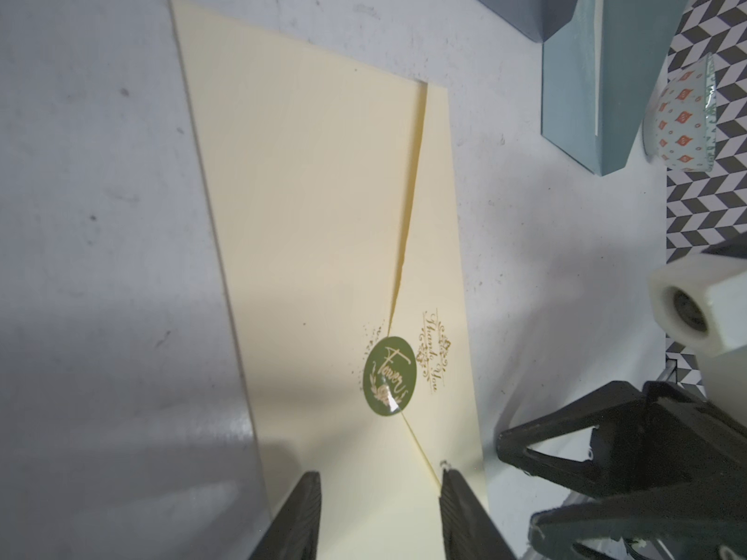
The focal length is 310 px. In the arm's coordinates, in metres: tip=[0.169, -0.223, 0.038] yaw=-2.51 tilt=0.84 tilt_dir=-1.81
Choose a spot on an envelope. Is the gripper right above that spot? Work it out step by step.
Envelope: pixel (325, 136)
Where the gripper would land: (326, 453)
Error right in the picture ≈ -0.003 m
Error up in the picture ≈ 0.105 m
Picture right, in the arm's axes = (cos(yaw), sin(yaw)) = (cos(-2.51), sin(-2.51)) = (-0.807, -0.590)
Picture up, in the arm's axes = (-sin(yaw), cos(yaw)) = (0.590, -0.807)
Move = error right · picture right + error up · picture up = -0.003 · (-0.807, -0.590) + 0.105 · (0.590, -0.807) = (0.064, -0.083) m
New position = tip + move = (0.169, -0.223) + (0.064, -0.083) = (0.233, -0.306) m
Length of the move = √(0.064² + (-0.083)²) = 0.105 m
Lined up (within 0.02 m)? 0.105 ≥ 0.02, so no
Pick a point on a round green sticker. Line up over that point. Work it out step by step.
Round green sticker: pixel (390, 368)
Where the gripper would land: (326, 453)
Error right in the picture ≈ 0.031 m
Error up in the picture ≈ 0.026 m
Picture right, in the arm's axes = (cos(yaw), sin(yaw)) = (cos(-2.51), sin(-2.51)) = (-0.807, -0.590)
Picture up, in the arm's axes = (-sin(yaw), cos(yaw)) = (0.590, -0.807)
Move = error right · picture right + error up · picture up = 0.031 · (-0.807, -0.590) + 0.026 · (0.590, -0.807) = (-0.010, -0.039) m
New position = tip + move = (0.169, -0.223) + (-0.010, -0.039) = (0.159, -0.262) m
Length of the move = √((-0.010)² + (-0.039)²) = 0.040 m
Lined up before the move (within 0.02 m)? 0.040 ≥ 0.02, so no
